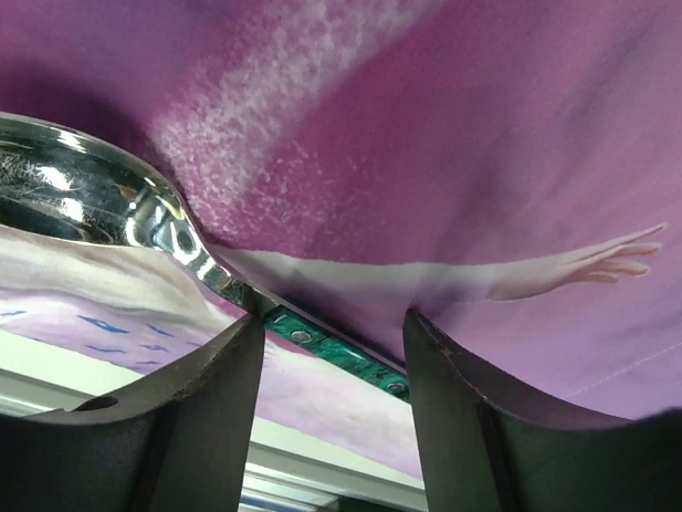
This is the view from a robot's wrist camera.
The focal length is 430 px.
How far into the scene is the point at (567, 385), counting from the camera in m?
0.163 m from the camera.
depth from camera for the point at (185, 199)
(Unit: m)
The camera is 0.116 m from the point at (185, 199).
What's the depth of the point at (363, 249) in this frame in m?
It's about 0.122 m away.
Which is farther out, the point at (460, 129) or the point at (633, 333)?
The point at (633, 333) is farther.
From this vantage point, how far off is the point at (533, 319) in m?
0.138 m.
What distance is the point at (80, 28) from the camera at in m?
It's about 0.085 m away.
